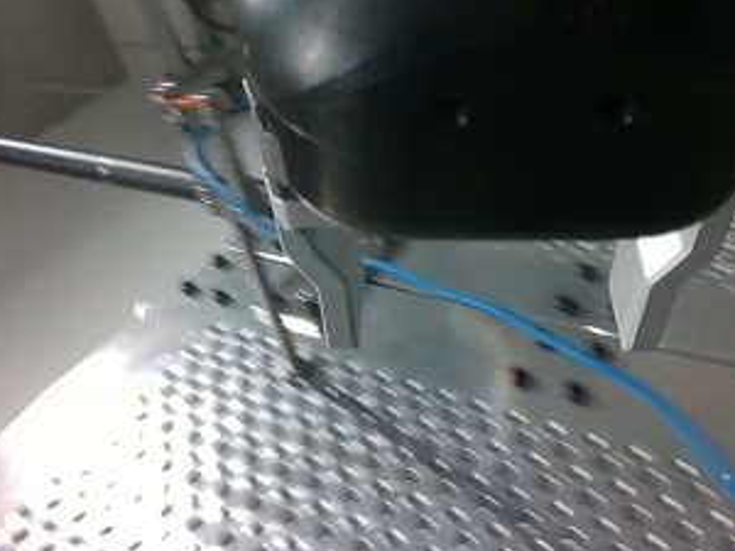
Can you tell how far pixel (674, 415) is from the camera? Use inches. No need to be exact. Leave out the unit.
13
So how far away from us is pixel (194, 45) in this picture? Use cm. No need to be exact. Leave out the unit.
234
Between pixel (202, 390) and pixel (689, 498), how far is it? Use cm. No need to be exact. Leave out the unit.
26
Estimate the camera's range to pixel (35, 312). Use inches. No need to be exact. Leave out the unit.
72
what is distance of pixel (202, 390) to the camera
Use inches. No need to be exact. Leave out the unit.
17
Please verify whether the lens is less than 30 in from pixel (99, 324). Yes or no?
No
